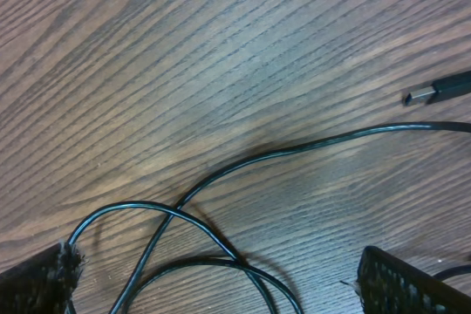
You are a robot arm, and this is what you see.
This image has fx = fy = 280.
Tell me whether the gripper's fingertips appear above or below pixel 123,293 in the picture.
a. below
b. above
b
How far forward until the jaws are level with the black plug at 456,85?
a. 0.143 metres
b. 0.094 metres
b
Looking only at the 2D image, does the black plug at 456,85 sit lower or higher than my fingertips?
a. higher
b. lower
a
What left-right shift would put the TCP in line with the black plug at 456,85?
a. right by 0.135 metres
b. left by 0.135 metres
a
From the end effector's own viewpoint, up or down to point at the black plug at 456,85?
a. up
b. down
a
